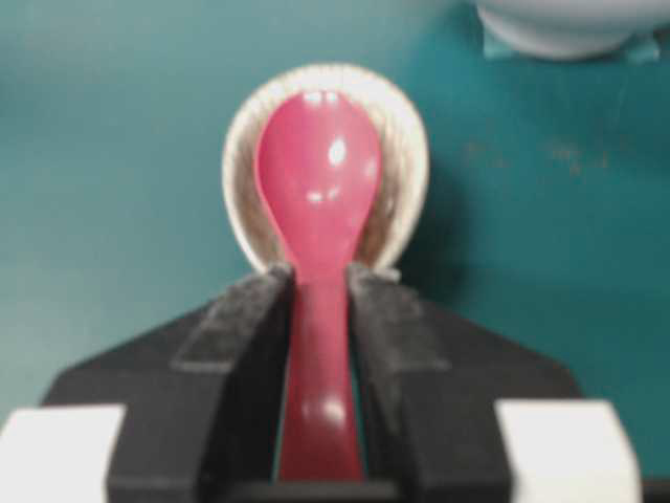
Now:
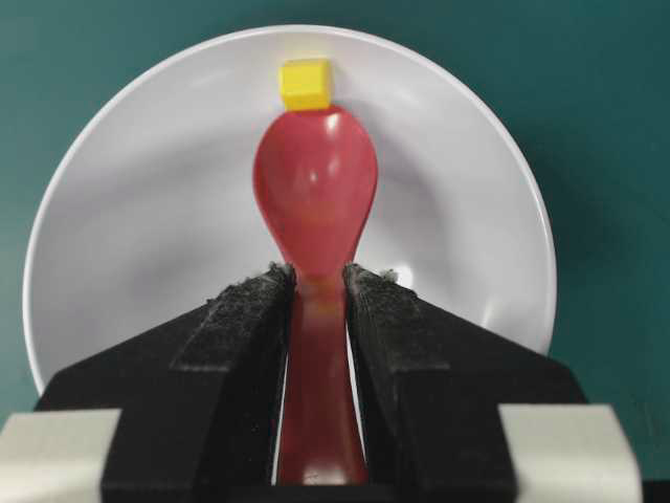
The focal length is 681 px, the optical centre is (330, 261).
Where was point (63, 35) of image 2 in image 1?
out of view
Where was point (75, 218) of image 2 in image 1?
out of view
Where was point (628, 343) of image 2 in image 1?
out of view
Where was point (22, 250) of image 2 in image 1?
out of view
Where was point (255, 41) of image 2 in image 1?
out of view
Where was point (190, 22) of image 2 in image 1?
out of view
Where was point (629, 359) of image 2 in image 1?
out of view
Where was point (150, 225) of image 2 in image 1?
out of view
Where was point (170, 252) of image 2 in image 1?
out of view
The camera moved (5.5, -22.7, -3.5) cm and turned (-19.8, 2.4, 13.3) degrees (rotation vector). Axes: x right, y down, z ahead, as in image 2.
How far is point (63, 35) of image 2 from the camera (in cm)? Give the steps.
In image 1: out of view, so can't triangulate
Depth by eye ≈ 30.2 cm
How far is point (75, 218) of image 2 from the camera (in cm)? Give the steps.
In image 1: out of view, so can't triangulate
Depth by eye ≈ 21.9 cm
